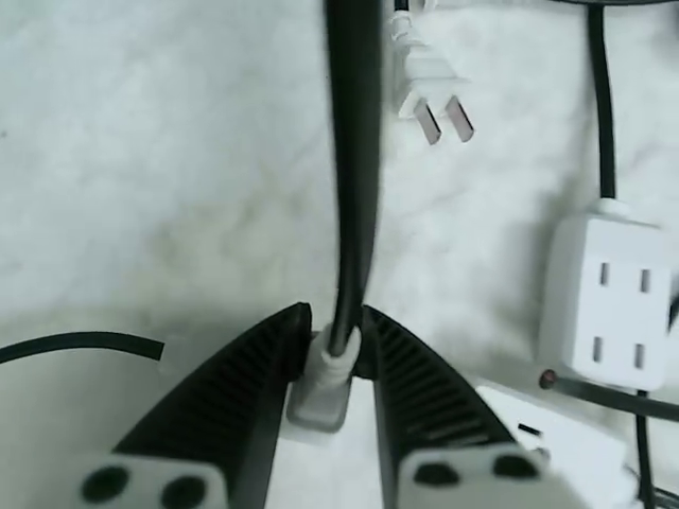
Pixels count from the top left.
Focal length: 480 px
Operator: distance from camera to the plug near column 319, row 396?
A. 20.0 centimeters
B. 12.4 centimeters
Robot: B
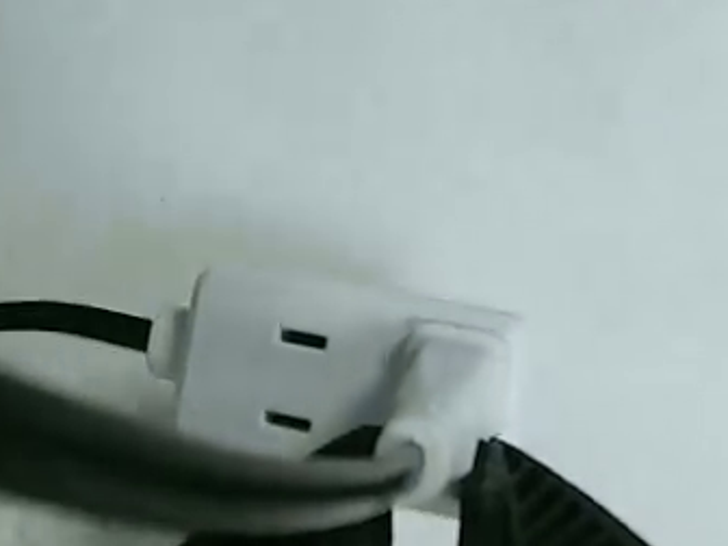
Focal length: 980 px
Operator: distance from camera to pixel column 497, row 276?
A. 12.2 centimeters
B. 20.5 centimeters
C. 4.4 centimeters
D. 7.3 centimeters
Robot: B
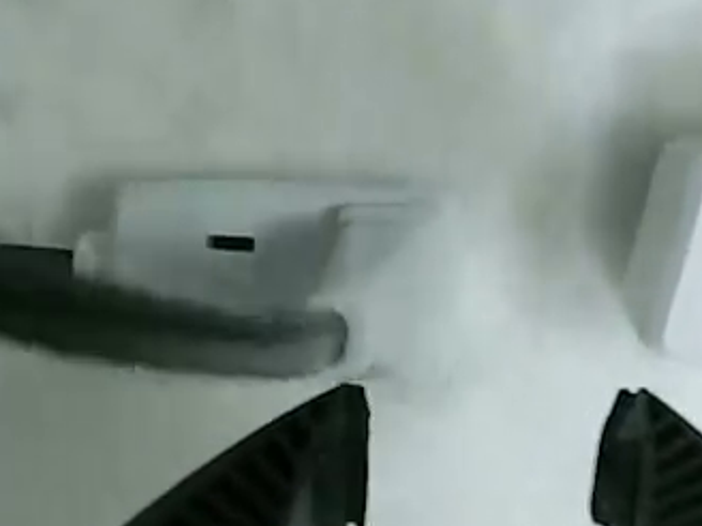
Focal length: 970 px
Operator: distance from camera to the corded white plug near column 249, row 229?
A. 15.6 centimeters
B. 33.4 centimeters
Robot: A
